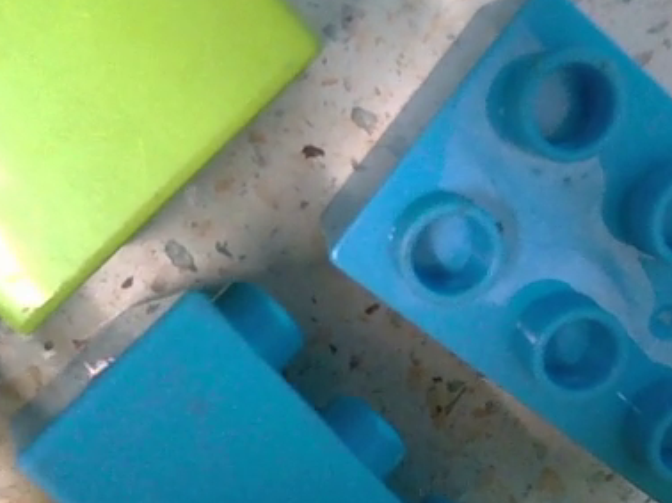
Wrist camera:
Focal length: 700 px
Input: What's the as-the-crow-flies distance from the surface at (267, 247) to the surface at (153, 84)? I need it in mm. Just the number.
Output: 37
Input: the depth at the surface at (267, 247)? I need it in mm. Just the number.
Output: 84
Input: Of the surface at (648, 153) and the surface at (367, 395), which one is farther from the camera?
Output: surface at (367, 395)
Input: Which of the surface at (383, 77) and the surface at (153, 84) is at the front, depth-wise?
Output: surface at (153, 84)
